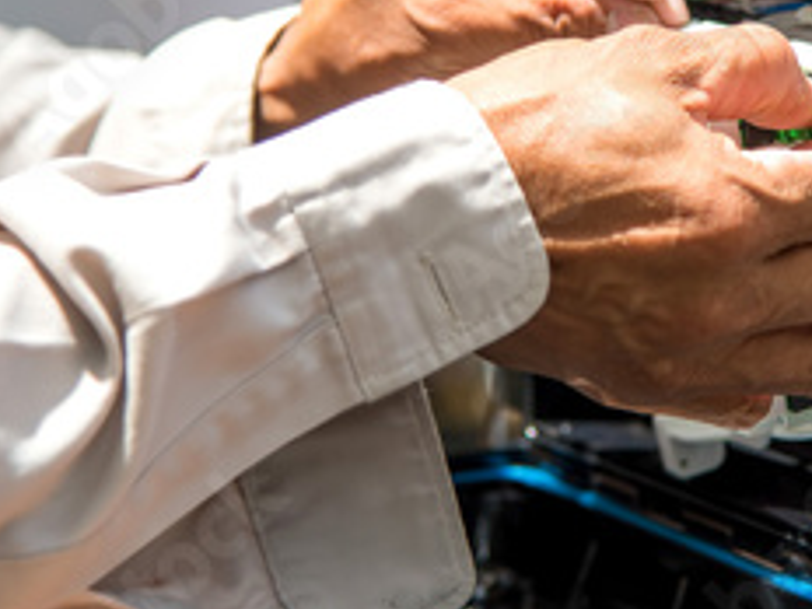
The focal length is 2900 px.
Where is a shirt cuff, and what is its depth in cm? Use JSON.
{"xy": [411, 229], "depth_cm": 96.7}
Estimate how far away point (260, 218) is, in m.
0.967
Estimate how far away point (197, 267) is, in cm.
96.0
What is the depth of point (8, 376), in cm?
95.6
